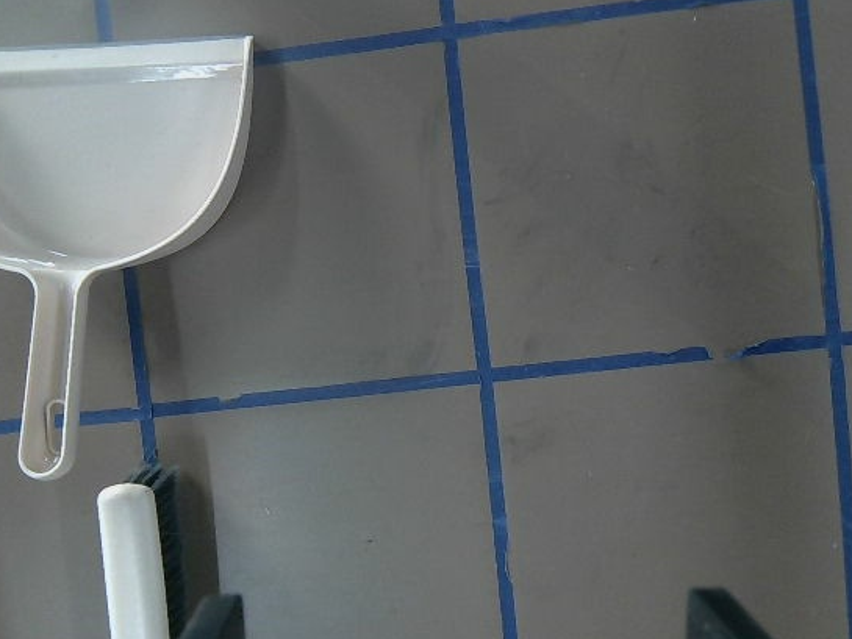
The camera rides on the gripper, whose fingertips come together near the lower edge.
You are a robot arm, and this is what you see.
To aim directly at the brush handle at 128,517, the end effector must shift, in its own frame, down.
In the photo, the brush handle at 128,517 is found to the left of the gripper.
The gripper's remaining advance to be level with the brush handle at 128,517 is 303 mm.
